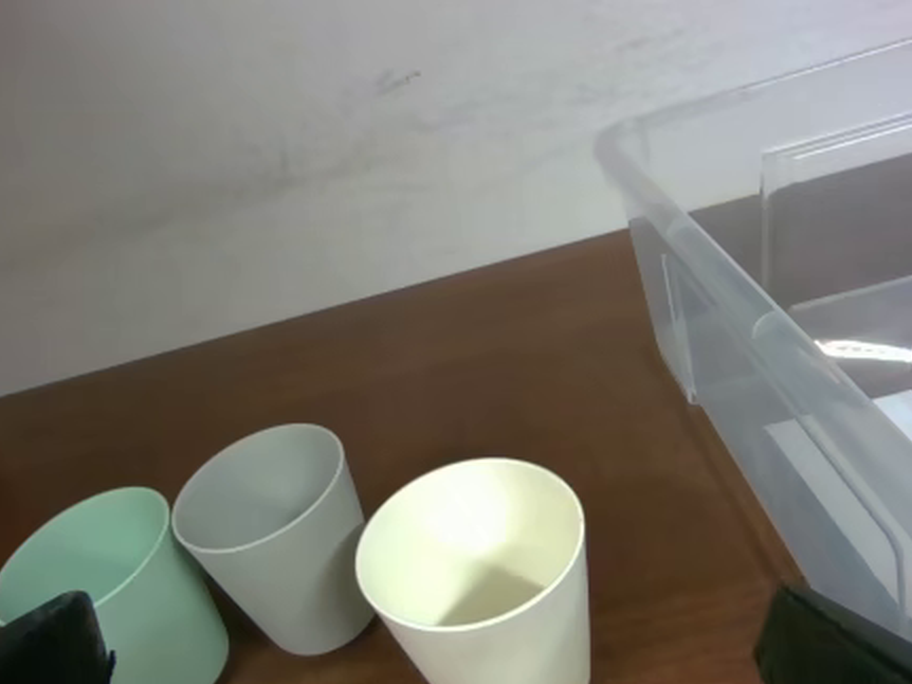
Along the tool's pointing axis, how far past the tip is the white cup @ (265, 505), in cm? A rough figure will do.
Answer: 20 cm.
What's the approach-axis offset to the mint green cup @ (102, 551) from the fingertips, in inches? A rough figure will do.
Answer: 7 in.
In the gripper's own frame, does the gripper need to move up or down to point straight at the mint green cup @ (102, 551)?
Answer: Down.
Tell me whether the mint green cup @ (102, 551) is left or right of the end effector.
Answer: Left.
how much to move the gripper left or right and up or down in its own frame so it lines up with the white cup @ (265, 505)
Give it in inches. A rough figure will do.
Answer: 3 in to the left and 5 in down.
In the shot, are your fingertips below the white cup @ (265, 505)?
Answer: Yes.
